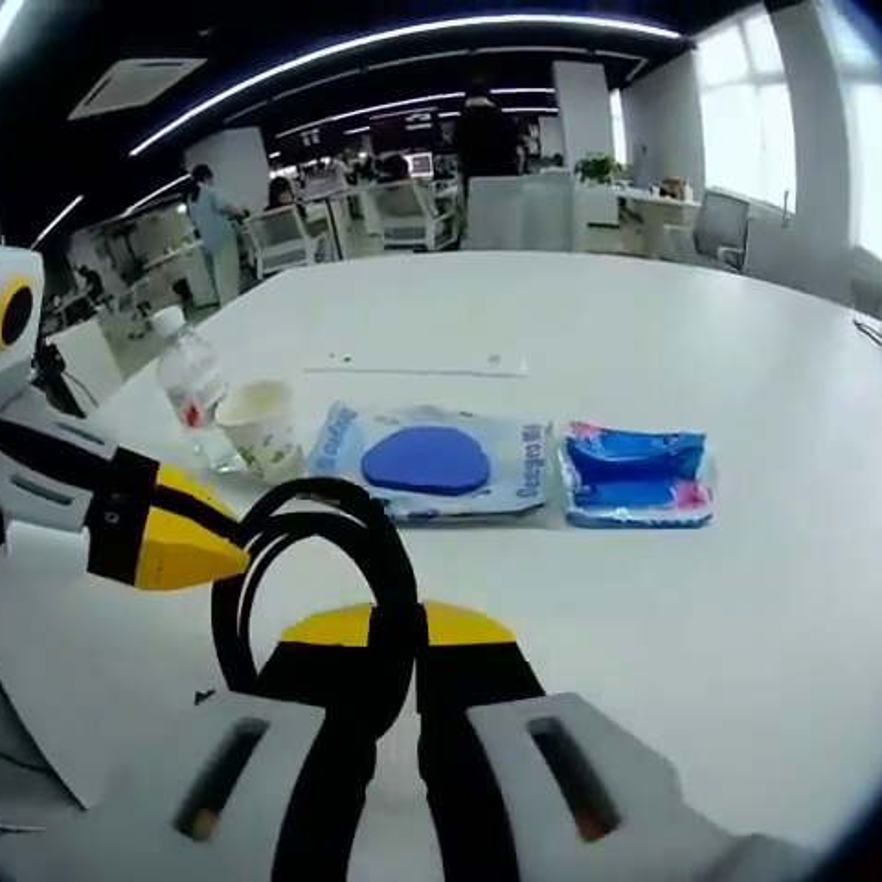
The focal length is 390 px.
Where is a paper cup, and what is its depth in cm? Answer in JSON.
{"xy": [252, 432], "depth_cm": 30.7}
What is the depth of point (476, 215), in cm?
138.6
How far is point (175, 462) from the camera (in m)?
0.416
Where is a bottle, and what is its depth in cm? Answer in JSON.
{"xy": [192, 377], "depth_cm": 31.7}
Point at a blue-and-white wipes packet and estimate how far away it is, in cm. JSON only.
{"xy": [519, 445], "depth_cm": 31.3}
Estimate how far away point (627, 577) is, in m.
0.216
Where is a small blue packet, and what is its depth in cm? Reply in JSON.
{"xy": [629, 478], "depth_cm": 26.9}
